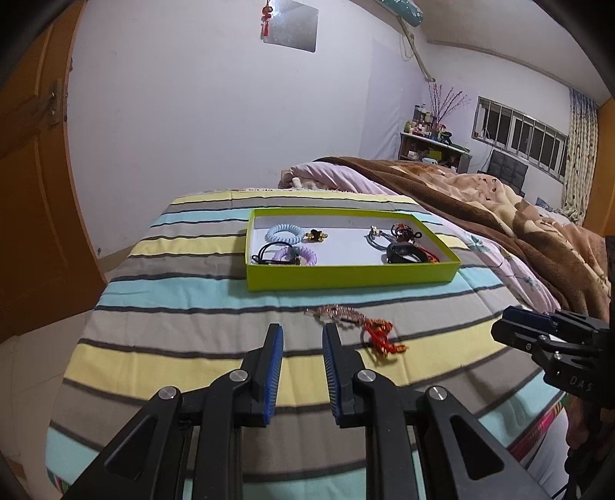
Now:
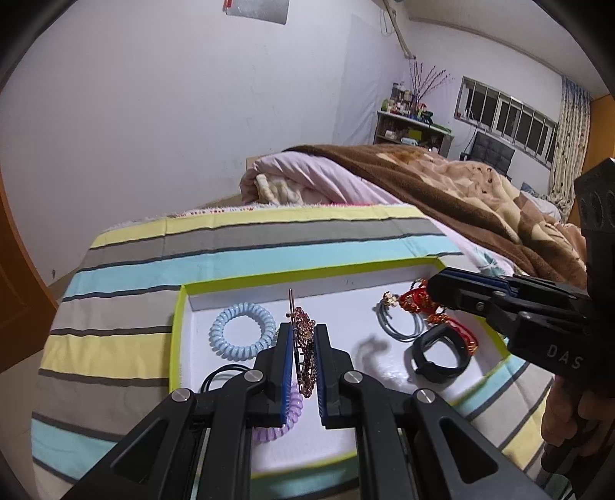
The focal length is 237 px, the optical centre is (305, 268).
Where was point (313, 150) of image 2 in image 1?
[337, 160]
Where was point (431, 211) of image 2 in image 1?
[431, 208]
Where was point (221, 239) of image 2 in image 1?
[271, 202]
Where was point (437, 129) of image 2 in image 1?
[456, 148]
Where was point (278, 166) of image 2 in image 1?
[309, 171]
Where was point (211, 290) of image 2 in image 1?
[268, 214]
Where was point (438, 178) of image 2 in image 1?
[445, 187]
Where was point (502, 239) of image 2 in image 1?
[496, 232]
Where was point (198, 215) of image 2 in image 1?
[254, 191]
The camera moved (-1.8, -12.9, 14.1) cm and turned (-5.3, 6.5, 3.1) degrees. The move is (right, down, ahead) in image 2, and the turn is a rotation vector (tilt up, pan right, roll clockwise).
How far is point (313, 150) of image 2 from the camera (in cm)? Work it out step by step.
Same point in image 1: (337, 160)
Lens distortion: too large to triangulate
Estimated depth ≈ 61.6 cm
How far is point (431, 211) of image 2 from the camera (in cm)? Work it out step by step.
Same point in image 1: (431, 208)
Lens distortion: too large to triangulate
Estimated depth ≈ 56.6 cm
